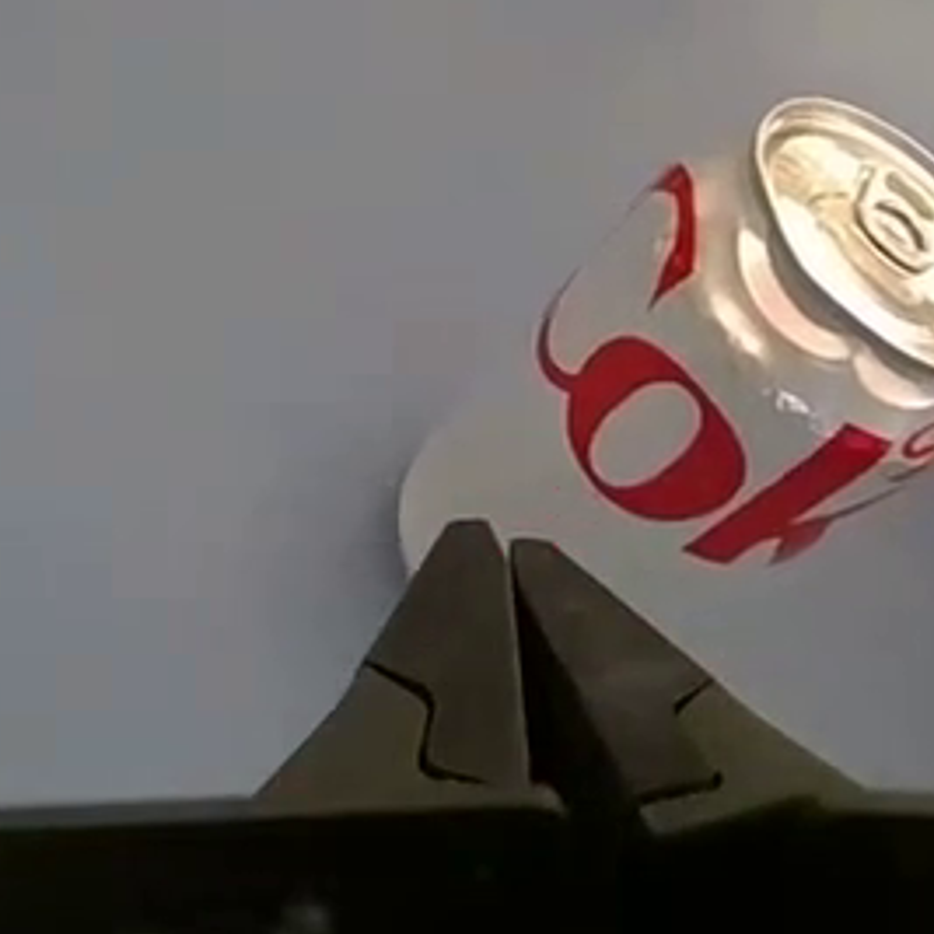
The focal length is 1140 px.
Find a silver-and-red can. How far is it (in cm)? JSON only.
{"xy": [785, 334], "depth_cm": 16.7}
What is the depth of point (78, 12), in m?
0.302
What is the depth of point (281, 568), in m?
0.237
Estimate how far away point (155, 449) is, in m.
0.241
